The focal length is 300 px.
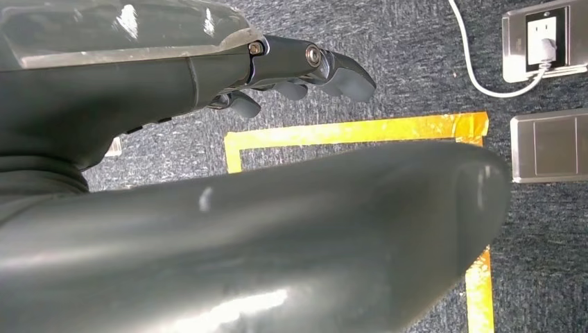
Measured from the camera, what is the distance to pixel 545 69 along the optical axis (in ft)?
1.536

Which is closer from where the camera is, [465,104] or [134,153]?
[465,104]

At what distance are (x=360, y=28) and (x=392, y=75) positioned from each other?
114 millimetres

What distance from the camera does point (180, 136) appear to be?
836 mm

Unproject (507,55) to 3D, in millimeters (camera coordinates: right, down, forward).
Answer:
(360, -192, 501)

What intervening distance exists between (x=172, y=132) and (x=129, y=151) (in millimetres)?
200

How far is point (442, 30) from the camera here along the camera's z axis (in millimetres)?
534

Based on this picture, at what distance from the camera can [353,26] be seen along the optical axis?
0.595 m

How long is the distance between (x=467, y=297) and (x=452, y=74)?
436 mm

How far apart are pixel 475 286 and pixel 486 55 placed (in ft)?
1.420

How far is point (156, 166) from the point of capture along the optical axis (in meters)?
0.897

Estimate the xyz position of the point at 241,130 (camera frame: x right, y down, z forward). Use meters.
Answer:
(-0.130, -0.095, 0.748)

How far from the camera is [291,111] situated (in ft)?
2.241

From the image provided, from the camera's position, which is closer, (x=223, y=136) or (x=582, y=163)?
(x=582, y=163)

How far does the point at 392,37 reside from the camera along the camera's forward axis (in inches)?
22.44

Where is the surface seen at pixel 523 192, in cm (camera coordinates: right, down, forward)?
(40.6, 4.2, 52.5)

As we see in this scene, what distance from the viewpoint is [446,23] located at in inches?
20.85

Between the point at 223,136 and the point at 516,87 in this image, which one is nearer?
the point at 516,87

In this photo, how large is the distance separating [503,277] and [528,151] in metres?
0.241

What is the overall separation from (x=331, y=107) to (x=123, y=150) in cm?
69.5

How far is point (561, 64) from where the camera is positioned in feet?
1.553
